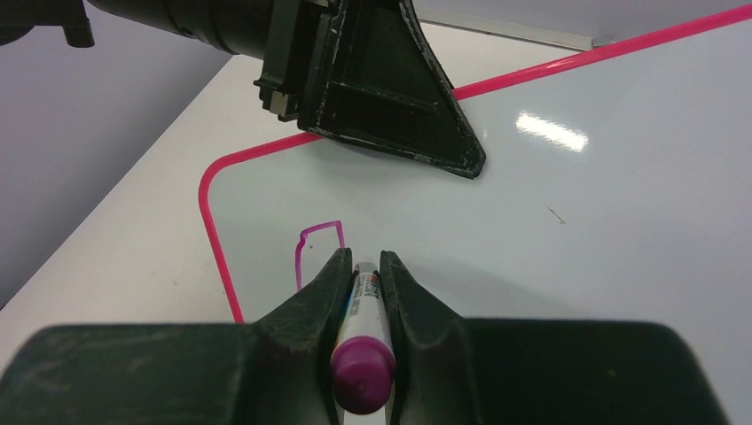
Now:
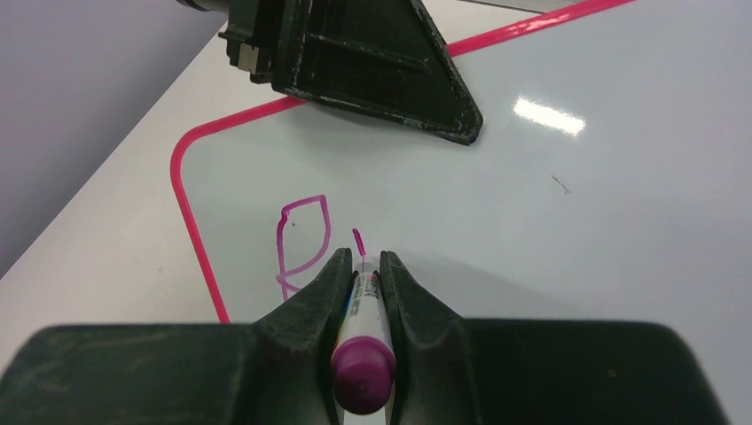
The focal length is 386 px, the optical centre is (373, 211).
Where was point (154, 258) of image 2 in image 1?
[169, 273]
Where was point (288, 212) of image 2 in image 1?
[306, 236]
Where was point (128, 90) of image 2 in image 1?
[146, 110]
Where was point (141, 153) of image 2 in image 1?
[157, 171]
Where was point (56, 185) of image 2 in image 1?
[75, 200]
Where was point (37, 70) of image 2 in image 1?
[63, 92]
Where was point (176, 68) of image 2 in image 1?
[192, 89]
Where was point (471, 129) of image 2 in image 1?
[475, 165]
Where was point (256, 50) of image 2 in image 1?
[286, 96]
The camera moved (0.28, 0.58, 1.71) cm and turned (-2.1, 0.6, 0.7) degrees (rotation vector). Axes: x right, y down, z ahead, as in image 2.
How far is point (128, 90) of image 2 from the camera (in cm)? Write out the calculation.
In image 1: (146, 110)
Lens distortion: small
With the camera's turn undone = (146, 110) rotated by (2.1, -0.6, -0.7) degrees = (137, 97)
Shift in x = 137 - 128 = 9 px, too small to triangulate
Depth ≈ 58.2 cm
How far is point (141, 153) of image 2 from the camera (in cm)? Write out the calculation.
In image 1: (157, 171)
Lens distortion: small
With the camera's turn undone = (157, 171) rotated by (2.1, -0.6, -0.7) degrees = (150, 159)
Shift in x = 150 - 141 = 9 px, too small to triangulate
Depth ≈ 52.4 cm
